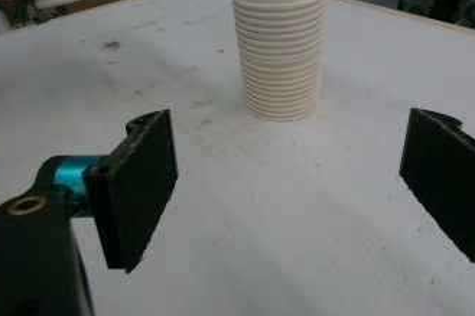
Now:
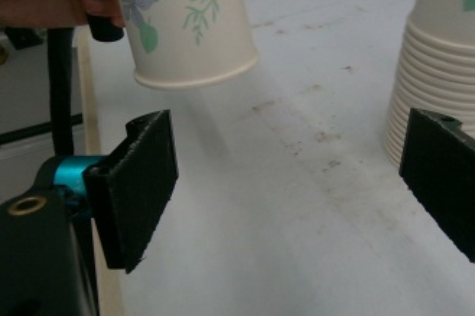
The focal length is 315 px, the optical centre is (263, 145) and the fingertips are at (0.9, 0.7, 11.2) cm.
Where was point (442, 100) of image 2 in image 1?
[270, 50]
